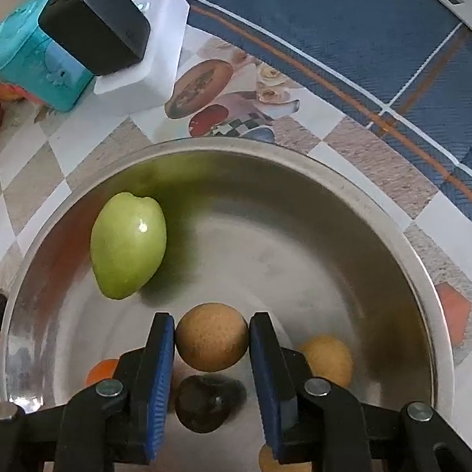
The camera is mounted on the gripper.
left or right: which way does the green fruit at <129, 225> go to reach the brown fruit at <210, 334>? right
Does the green fruit at <129, 225> have a width below 2 cm? Answer yes or no. no
Could you work out how the steel bowl at <270, 230> must move to reach the brown fruit at <210, 334>, in terms of the camera's left/right, up/down and forward/back? I need it in centimetres. left by 2.8 cm, down by 3.5 cm and back by 4.9 cm
What is the camera-frame offset (left/right, up/down, forward/back) of the dark fruit at <207, 399> relative to the brown fruit at <210, 334>? I need it in centimetres. left by 0.1 cm, down by 3.7 cm and forward by 2.4 cm
To be placed on the dark fruit at <207, 399>, does the green fruit at <129, 225> have to go down or up in the frame? down
